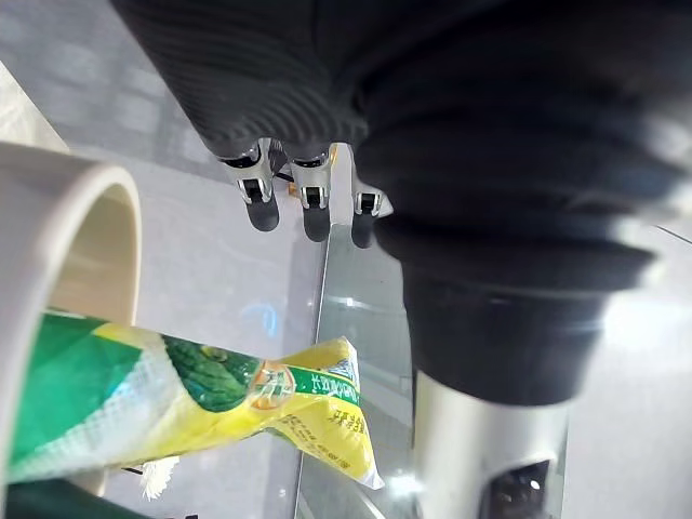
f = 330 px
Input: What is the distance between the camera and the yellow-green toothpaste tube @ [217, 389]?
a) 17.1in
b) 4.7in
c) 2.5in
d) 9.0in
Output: c
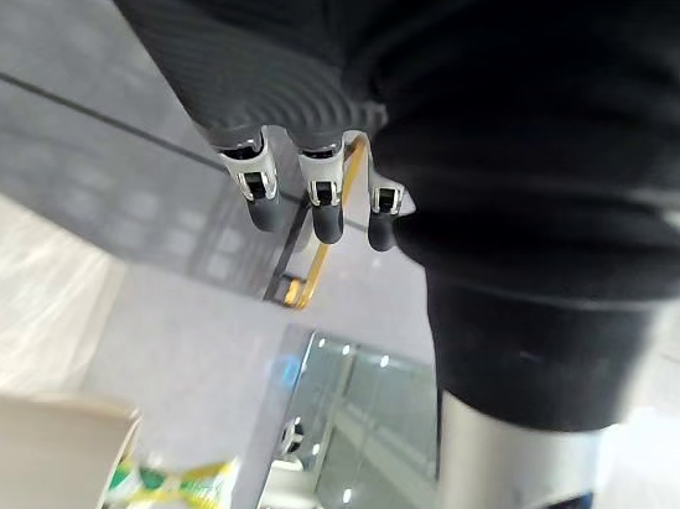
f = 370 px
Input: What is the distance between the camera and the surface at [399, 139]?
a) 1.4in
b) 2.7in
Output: b
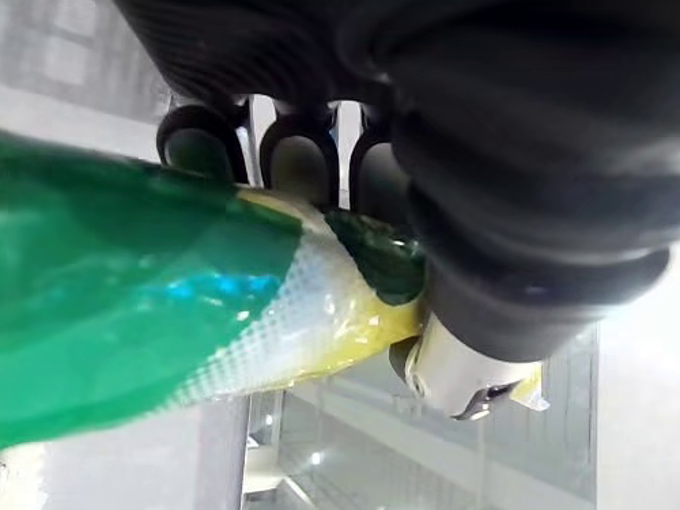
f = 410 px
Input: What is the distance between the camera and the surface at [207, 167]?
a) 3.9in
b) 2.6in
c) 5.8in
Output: a
